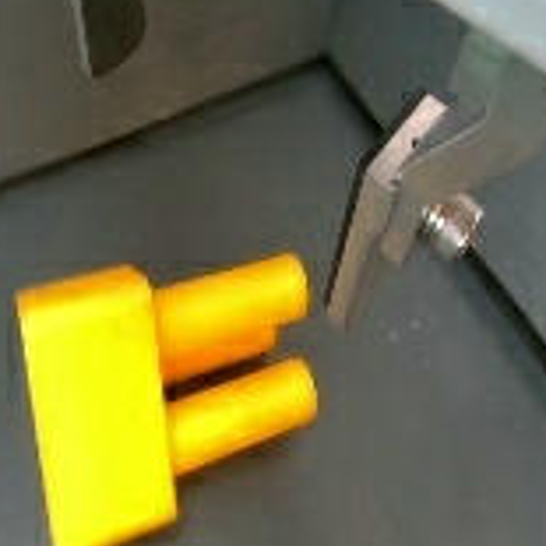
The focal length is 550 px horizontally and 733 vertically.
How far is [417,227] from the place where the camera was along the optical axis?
114mm

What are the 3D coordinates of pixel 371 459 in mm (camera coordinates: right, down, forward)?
(39, 57, 230)

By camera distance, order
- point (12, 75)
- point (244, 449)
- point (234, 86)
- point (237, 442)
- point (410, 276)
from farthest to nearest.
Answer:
point (234, 86) → point (410, 276) → point (12, 75) → point (244, 449) → point (237, 442)

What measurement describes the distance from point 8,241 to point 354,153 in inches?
7.21

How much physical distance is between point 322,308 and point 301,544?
80 millimetres

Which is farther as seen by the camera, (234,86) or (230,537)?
(234,86)

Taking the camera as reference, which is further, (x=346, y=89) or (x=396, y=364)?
(x=346, y=89)

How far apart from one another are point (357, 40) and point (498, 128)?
240mm

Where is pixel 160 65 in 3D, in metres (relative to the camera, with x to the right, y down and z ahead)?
(-0.058, -0.081, 0.278)

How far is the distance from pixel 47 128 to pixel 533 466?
243 mm

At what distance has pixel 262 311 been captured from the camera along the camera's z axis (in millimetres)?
196

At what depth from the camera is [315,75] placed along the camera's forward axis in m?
0.33

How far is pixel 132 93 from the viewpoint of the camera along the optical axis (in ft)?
0.90

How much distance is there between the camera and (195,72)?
11.37 inches

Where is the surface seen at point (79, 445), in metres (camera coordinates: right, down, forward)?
(-0.059, 0.040, 0.162)

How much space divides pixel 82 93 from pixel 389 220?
194 mm

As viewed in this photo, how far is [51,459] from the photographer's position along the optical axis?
159mm

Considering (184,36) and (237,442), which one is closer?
(237,442)

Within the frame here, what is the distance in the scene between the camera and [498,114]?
3.75 inches

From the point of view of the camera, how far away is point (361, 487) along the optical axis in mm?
224

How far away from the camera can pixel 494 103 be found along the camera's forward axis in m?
0.10

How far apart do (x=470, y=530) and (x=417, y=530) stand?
0.069 feet

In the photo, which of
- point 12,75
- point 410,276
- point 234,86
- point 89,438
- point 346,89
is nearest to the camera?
point 89,438
